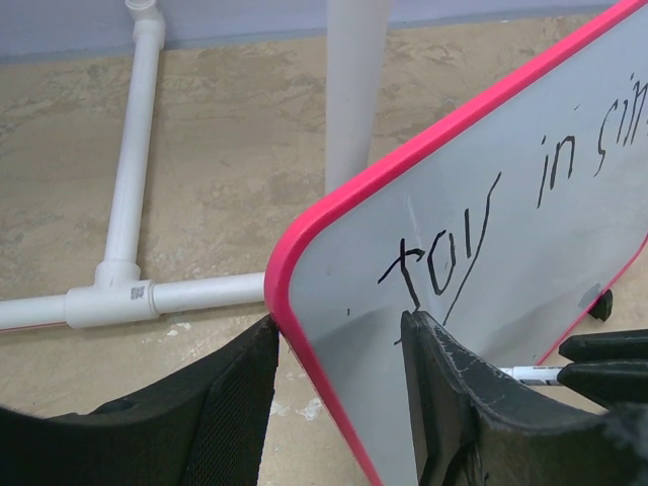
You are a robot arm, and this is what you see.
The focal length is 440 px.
Taking depth into account, what's the distance between point (158,176) and point (120,353)? (Unit: m) Reply in plain English.
Answer:
Roughly 0.183 metres in a straight line.
camera to point (355,49) distance pls
(Unit: m) Reply in plain English.
Answer:
About 0.179 metres.
Find the depth of point (120,353). (Unit: m) Reply in plain English.
Answer:
0.382 metres or so.
How distant is point (99,127) from point (227,63)? (Unit: m) Reply in plain English.
Answer:
I'd say 0.165 metres.
Judging by depth only, is point (99,127) nearer to the viewer than point (226,362)?
Answer:
No.
Estimate how far from the lens point (158,176) is. (Unit: m) Reply in plain English.
Answer:
Depth: 0.468 metres.
Roughly how far is point (355,49) from point (226,362) in the actual scene? (Unit: m) Reply in plain English.
Answer:
I'd say 0.137 metres.
